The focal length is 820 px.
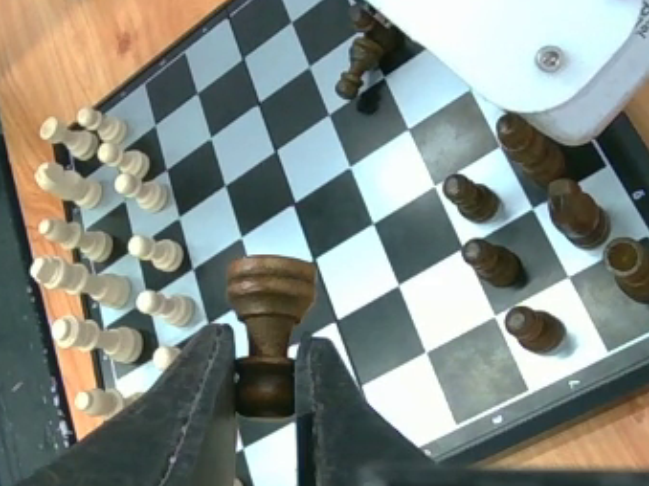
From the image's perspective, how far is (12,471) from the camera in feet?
1.522

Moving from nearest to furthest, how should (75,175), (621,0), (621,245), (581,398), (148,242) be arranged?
(621,0)
(621,245)
(581,398)
(148,242)
(75,175)

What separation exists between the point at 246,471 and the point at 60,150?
0.796ft

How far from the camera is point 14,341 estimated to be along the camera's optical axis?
0.494 m

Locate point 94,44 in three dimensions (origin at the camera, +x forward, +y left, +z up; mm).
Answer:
(533, 150, 129)

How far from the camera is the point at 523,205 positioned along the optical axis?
12.88 inches

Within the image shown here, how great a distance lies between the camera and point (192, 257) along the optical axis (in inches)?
16.22

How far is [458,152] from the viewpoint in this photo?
349 millimetres

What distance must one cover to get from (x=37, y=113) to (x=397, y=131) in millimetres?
289

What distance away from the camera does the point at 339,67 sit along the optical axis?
39.6 centimetres

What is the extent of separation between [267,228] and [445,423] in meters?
0.130

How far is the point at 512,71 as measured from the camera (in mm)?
174

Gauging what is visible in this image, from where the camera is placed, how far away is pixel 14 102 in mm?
565

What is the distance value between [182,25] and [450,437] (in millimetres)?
301

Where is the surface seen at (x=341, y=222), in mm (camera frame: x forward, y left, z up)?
(370, -7, 9)

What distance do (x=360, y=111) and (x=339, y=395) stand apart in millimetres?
287

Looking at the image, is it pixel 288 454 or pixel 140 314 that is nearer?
pixel 288 454

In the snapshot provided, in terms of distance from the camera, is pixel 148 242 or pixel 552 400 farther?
pixel 148 242

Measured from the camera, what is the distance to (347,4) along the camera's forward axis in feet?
1.328

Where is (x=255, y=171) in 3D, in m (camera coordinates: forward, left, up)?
(0.405, 0.034, 0.035)

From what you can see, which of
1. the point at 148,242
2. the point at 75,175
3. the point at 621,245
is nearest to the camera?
the point at 621,245

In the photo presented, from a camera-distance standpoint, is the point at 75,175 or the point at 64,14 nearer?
the point at 75,175

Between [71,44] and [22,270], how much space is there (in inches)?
6.16
